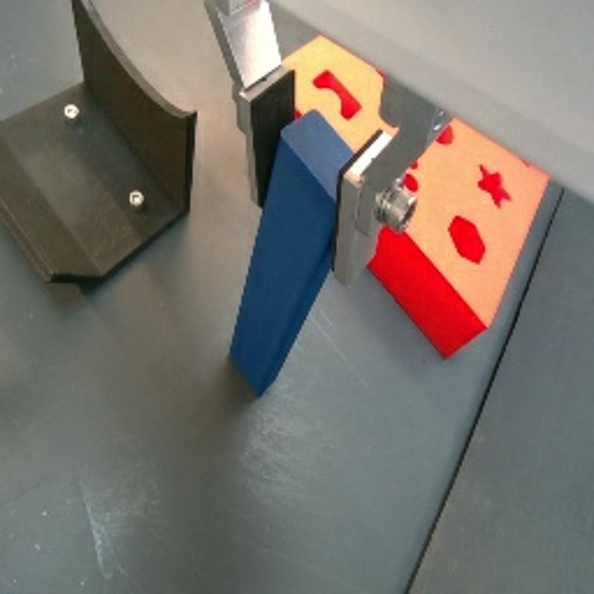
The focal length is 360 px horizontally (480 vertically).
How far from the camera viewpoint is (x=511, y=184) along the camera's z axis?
1.106ft

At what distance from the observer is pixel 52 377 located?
0.213 meters

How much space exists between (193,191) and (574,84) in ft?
0.872

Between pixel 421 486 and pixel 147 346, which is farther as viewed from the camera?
pixel 421 486

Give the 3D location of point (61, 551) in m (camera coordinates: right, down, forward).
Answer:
(-0.119, 0.099, 0.186)

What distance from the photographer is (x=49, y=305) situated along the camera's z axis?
227mm

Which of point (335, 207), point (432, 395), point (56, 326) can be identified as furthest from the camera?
point (432, 395)

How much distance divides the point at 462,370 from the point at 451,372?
0.013 metres

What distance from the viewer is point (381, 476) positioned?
252 mm

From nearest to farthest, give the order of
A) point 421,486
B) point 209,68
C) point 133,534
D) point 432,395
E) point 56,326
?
point 133,534 < point 56,326 < point 421,486 < point 432,395 < point 209,68

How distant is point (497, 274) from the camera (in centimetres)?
28.7

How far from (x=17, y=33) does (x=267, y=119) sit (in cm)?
29.3

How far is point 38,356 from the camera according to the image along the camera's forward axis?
215mm

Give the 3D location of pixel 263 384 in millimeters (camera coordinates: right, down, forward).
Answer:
(-17, 42, 232)

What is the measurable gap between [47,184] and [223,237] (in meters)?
0.124

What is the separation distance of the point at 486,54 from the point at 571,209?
457 mm

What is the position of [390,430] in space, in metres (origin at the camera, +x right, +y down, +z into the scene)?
(0.074, 0.074, 0.266)

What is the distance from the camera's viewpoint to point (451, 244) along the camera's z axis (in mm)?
283

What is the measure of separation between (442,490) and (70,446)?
9.66 inches

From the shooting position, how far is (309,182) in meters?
0.133

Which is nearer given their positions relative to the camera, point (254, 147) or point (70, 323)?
point (254, 147)

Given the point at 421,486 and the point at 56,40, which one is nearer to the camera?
the point at 421,486

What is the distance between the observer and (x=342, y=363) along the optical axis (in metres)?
0.274
